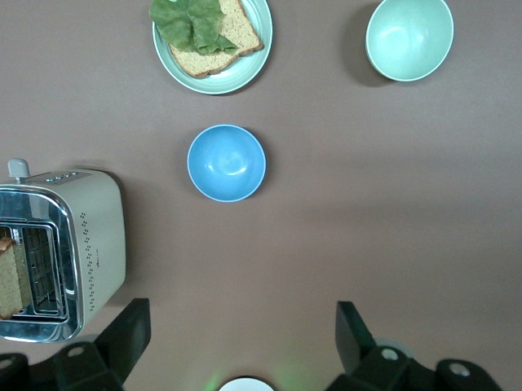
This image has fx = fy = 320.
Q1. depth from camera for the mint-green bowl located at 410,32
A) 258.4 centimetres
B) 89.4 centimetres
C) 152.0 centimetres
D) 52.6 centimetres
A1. D) 52.6 centimetres

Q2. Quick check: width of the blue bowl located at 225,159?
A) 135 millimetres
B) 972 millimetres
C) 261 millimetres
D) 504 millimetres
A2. A) 135 millimetres

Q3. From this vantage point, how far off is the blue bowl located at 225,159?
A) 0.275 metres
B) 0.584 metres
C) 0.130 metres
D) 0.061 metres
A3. B) 0.584 metres

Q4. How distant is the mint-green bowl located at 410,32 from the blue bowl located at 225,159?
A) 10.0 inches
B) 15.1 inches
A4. B) 15.1 inches

